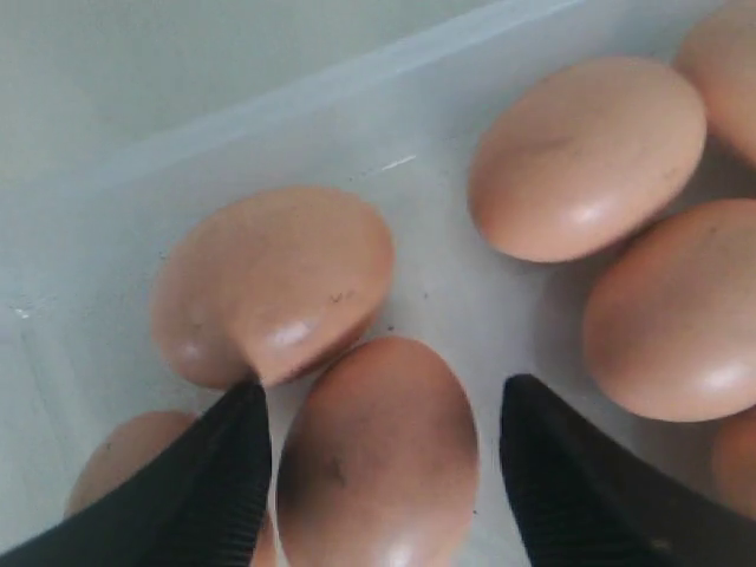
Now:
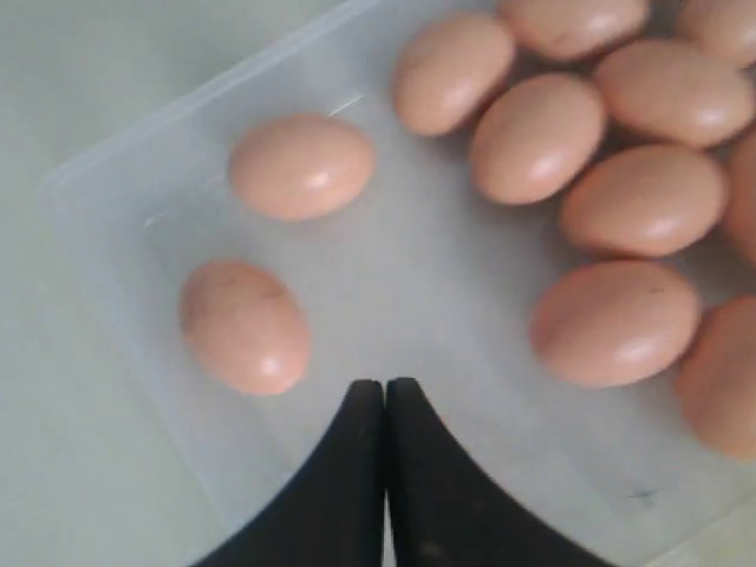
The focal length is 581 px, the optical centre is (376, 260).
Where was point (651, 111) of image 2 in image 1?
out of view
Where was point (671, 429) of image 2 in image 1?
out of view
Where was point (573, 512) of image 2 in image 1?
out of view
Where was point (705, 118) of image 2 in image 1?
out of view
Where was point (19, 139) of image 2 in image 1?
out of view
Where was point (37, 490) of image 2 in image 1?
out of view
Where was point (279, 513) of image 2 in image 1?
on the gripper
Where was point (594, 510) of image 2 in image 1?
out of view
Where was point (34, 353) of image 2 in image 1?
out of view
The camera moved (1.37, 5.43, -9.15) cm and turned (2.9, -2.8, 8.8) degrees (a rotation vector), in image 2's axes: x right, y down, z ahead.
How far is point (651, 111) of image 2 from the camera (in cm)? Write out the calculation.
Match in image 1: out of view, so can't triangulate
Depth ≈ 21.3 cm
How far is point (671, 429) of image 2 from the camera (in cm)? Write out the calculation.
Match in image 1: out of view, so can't triangulate
Depth ≈ 23.2 cm
